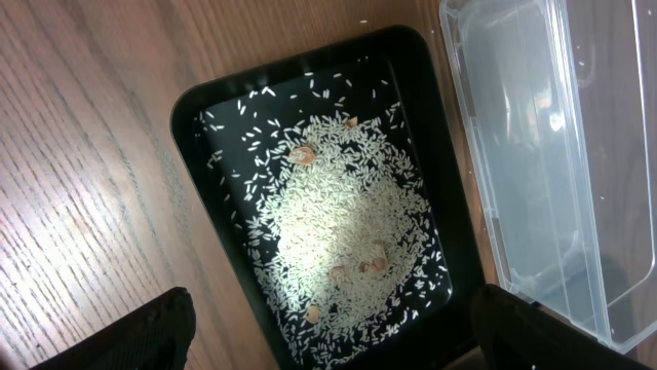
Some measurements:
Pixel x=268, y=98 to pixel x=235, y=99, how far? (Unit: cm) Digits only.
2.4
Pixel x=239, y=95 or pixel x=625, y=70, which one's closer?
pixel x=239, y=95
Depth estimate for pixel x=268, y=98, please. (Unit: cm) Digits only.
25.1
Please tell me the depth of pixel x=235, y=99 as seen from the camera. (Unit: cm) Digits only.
24.3
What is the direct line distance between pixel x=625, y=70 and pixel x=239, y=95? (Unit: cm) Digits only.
43.1
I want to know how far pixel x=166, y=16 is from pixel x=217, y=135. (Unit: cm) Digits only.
8.5
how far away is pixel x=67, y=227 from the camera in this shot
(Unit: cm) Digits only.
22.2
